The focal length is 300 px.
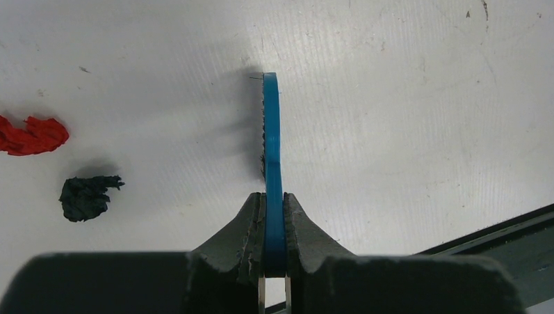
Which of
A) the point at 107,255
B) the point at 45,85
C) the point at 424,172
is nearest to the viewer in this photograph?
the point at 107,255

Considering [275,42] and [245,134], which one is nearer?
[275,42]

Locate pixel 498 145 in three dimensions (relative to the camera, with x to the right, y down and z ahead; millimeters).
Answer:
(226, -11, 301)

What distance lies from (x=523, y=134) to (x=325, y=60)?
22.8 cm

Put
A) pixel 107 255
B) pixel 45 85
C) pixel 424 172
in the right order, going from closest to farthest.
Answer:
1. pixel 107 255
2. pixel 45 85
3. pixel 424 172

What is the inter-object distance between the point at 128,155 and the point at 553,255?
51.3cm

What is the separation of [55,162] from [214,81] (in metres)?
0.135

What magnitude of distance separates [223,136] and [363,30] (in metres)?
0.138

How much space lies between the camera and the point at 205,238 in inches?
10.88

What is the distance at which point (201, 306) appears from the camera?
4.6cm

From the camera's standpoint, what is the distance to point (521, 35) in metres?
0.263

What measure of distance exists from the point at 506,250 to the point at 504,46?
0.250m

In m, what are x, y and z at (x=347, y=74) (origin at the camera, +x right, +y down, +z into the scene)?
(0.059, -0.068, 0.247)

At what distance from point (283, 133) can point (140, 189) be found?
0.127m

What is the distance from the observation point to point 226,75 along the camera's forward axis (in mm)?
230

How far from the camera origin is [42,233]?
247mm

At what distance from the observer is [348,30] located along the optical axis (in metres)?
0.235

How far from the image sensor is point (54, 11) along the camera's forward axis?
19.7 cm

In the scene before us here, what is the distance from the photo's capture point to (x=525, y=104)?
289 mm

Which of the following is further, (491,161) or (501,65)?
(491,161)

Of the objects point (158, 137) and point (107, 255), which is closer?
point (107, 255)

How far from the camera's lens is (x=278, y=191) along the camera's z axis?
12.5cm

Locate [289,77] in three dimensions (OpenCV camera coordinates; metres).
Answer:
(0.011, -0.062, 0.239)
